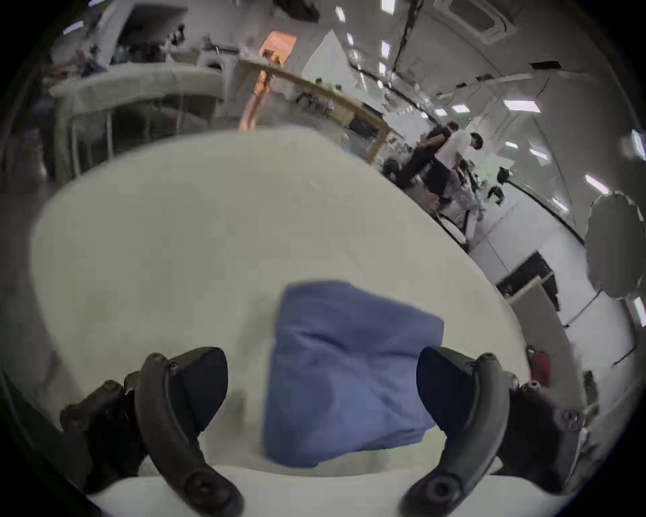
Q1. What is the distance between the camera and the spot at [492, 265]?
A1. 94.0 inches, roughly.

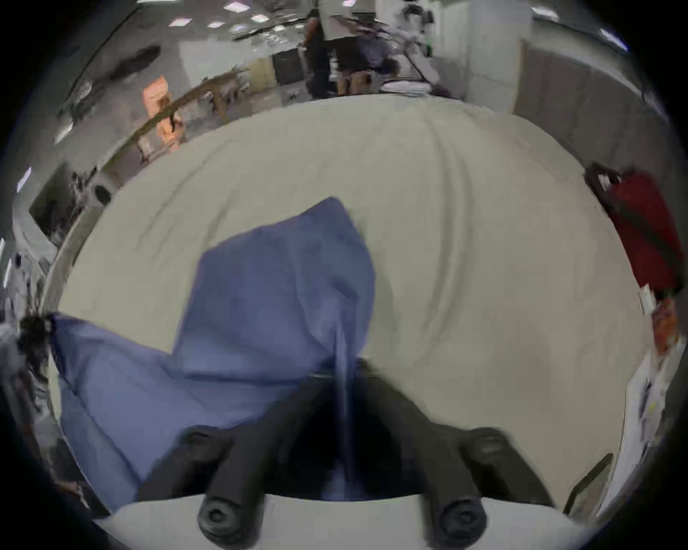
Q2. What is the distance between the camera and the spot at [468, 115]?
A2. 13.5 inches, roughly.

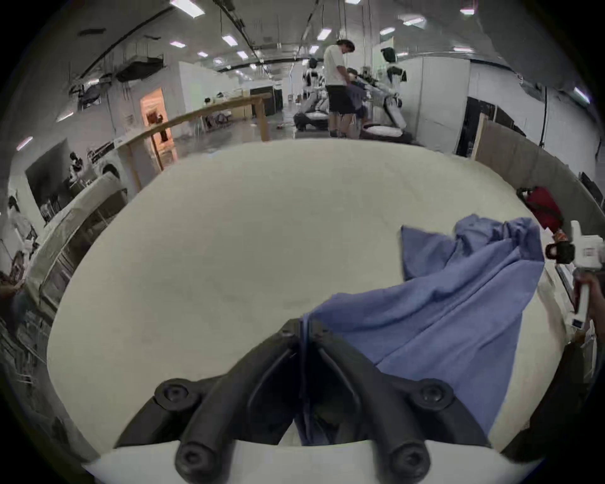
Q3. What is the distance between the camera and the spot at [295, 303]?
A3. 8.2 inches, roughly.

